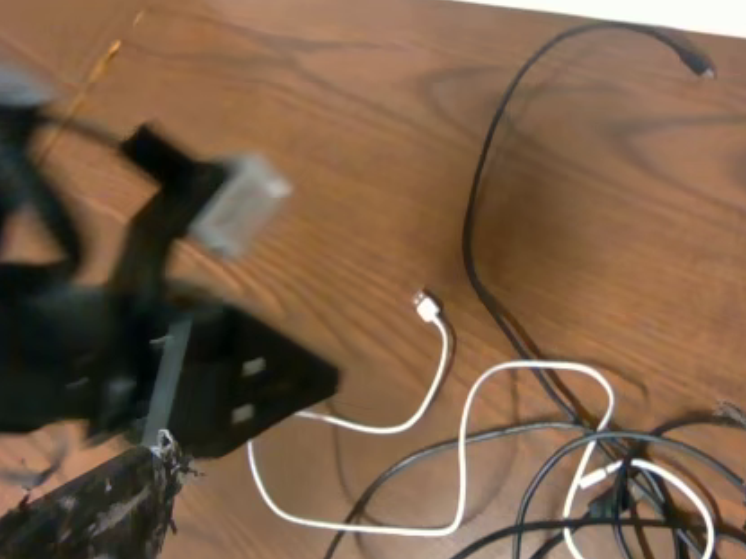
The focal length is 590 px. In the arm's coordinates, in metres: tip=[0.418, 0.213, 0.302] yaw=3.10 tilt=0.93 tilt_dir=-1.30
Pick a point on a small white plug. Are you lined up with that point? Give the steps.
Small white plug: at (426, 306)
Where the gripper would land if it went straight down: (640, 546)
Error right in the image ≈ -0.139 m
Error up in the image ≈ 0.173 m
Image right, in the arm's axes = (cos(yaw), sin(yaw)) = (cos(3.10), sin(3.10)) = (-0.999, 0.042)
Image up, in the arm's axes = (-sin(yaw), cos(yaw)) = (-0.042, -0.999)
Move = error right × image right + error up × image up = -0.139 × (-0.999, 0.042) + 0.173 × (-0.042, -0.999) = (0.132, -0.179) m
New position = tip + move = (0.418, 0.213) + (0.132, -0.179) = (0.550, 0.034) m
Length of the move = √(0.132² + (-0.179)²) = 0.222 m
Lined up (within 0.02 m)? 0.222 ≥ 0.02, so no
